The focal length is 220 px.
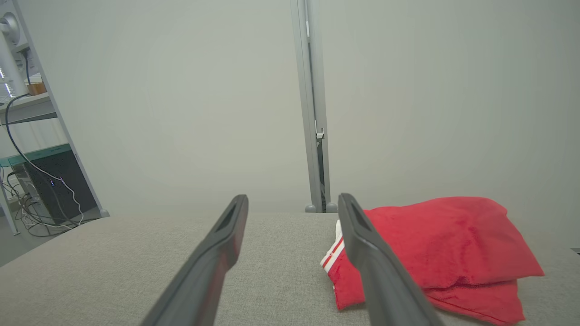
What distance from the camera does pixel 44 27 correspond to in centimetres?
71.7

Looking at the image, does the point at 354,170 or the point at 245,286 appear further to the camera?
the point at 354,170

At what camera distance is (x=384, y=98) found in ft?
2.02

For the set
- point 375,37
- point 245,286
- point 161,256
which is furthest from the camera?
point 375,37

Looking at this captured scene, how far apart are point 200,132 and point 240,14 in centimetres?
38.2

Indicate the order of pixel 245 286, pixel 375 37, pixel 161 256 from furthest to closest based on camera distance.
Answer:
pixel 375 37, pixel 161 256, pixel 245 286

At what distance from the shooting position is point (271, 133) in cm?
71.7

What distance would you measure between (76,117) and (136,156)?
0.28m

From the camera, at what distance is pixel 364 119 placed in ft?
2.11

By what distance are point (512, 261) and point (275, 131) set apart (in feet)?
1.97

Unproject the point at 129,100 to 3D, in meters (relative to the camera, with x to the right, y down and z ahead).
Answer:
(-0.558, -0.212, 0.766)

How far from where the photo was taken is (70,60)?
0.75 m

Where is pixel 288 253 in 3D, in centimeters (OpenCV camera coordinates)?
(-0.2, 14.1, 34.2)

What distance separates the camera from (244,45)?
2.063 ft

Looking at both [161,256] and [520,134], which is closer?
[161,256]

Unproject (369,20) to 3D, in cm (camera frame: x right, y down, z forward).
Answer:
(20.0, -35.3, 55.5)

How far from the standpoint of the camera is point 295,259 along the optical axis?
32.7 cm

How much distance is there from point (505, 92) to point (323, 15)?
19.80 inches

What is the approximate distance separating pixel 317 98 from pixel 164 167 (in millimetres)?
634

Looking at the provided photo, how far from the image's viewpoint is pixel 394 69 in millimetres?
584

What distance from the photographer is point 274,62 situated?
634mm

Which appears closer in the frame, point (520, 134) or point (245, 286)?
point (245, 286)

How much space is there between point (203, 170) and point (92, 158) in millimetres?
511
